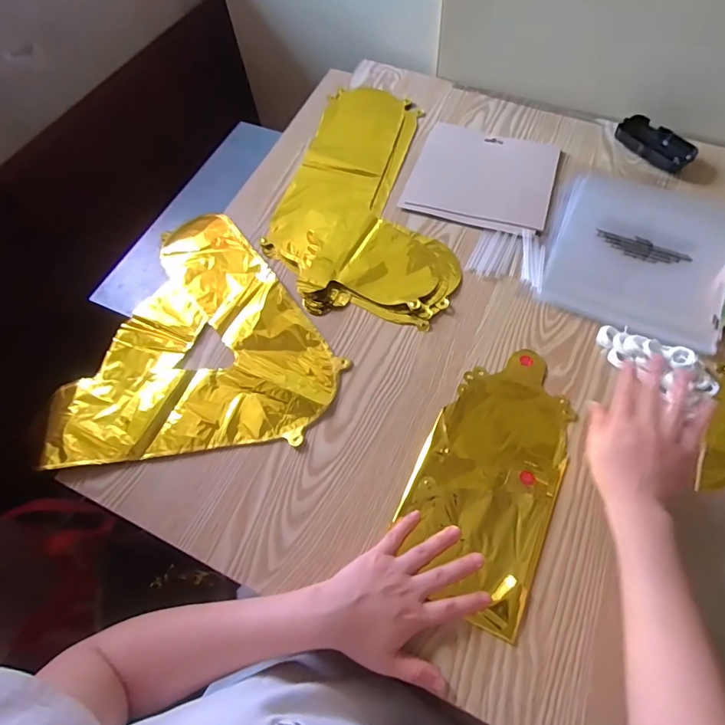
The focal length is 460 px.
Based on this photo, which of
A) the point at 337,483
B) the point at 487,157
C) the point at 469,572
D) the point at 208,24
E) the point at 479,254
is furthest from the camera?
the point at 208,24

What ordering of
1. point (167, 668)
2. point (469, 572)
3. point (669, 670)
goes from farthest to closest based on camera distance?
1. point (469, 572)
2. point (167, 668)
3. point (669, 670)

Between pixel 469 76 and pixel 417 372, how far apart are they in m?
0.54

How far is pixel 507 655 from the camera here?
16.21 inches

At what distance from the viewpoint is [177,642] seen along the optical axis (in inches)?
14.92

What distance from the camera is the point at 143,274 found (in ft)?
2.23

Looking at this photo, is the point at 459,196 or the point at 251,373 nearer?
the point at 251,373

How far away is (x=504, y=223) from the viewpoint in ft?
2.08

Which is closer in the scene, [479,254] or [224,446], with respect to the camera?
[224,446]

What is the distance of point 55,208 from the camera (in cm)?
83.2

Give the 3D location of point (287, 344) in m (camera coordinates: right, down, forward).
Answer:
(-0.093, -0.022, 0.567)

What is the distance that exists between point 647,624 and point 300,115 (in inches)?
31.42

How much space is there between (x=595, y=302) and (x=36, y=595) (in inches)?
43.13

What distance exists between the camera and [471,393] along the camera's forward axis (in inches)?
20.47

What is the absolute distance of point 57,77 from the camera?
0.93 meters

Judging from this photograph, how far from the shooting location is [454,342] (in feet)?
1.83

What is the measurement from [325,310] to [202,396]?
0.18 m

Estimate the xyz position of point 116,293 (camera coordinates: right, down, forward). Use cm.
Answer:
(-35.2, -9.9, 65.8)

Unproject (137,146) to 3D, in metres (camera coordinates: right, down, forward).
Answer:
(-0.457, -0.438, 0.934)

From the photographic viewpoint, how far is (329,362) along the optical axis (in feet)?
1.81

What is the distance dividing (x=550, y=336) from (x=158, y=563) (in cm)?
94.2

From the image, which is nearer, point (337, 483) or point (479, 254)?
point (337, 483)

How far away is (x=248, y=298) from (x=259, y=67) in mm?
754
